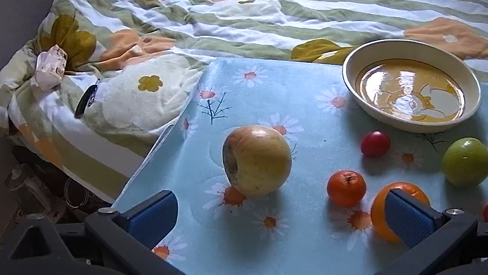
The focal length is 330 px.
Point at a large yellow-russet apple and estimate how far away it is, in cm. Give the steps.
Location: (256, 160)
Edges: (254, 125), (260, 195)
Size in pixels = √((260 − 254)² + (195 − 125)²) = 70 px
Actual size ≈ 6.7 cm
Distance from the camera = focal length × actual size ÷ size in pixels = 330 × 6.7 ÷ 70 = 31.6 cm
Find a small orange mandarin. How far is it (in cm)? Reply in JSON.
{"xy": [346, 188], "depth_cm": 30.4}
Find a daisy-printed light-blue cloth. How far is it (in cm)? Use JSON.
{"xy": [308, 254], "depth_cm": 28.2}
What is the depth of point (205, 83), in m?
0.480
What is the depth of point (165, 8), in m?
1.133
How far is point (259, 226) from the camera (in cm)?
30.9
